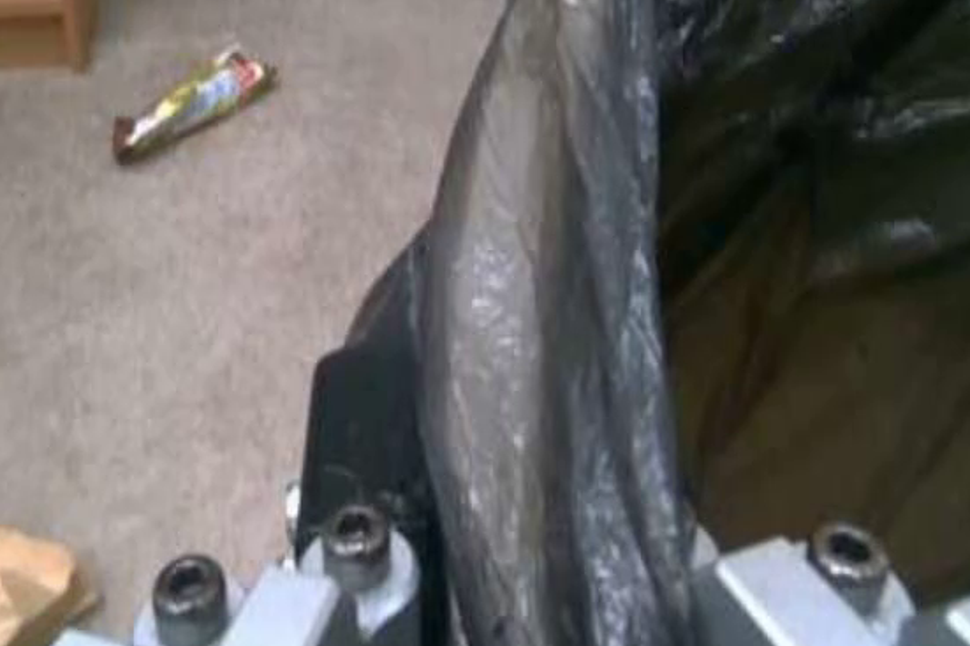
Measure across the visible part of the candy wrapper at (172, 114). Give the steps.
Real size ~ 19.2 cm
Endpoints: (113, 149), (260, 63)
Size in the image = sqrt((260 - 113)**2 + (149 - 63)**2) = 170 px
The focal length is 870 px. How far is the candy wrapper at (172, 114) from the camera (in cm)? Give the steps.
Depth = focal length * real size / size in the image = 870 * 19.2 / 170 = 98.3 cm
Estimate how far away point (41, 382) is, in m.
0.732
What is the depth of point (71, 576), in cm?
56.7
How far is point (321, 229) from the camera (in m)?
0.873
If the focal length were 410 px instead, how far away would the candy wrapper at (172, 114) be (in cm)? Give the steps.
Depth = focal length * real size / size in the image = 410 * 19.2 / 170 = 46.3 cm
